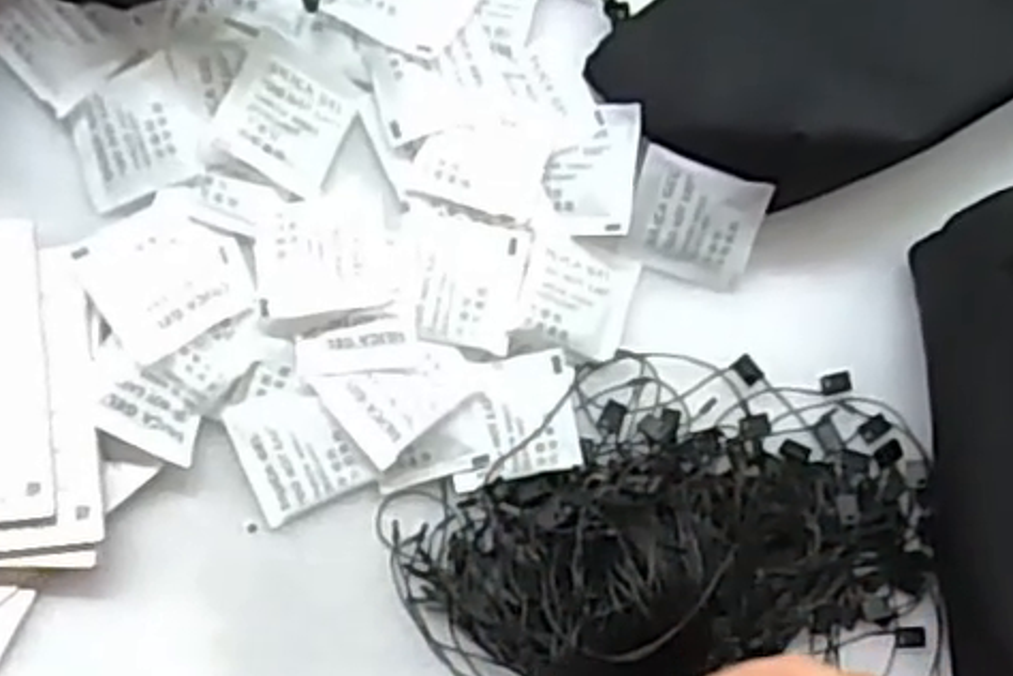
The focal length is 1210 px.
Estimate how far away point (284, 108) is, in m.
0.38
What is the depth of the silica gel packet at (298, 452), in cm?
39.1
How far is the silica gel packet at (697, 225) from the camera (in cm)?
40.2
